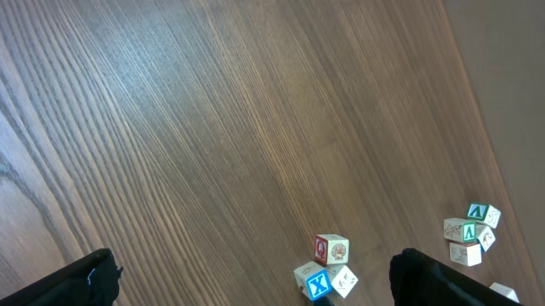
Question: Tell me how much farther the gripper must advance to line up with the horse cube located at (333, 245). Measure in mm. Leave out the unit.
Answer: 199

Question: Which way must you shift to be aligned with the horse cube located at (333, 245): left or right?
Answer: right

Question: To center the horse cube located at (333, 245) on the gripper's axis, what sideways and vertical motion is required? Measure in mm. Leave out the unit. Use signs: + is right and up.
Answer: 90, -173

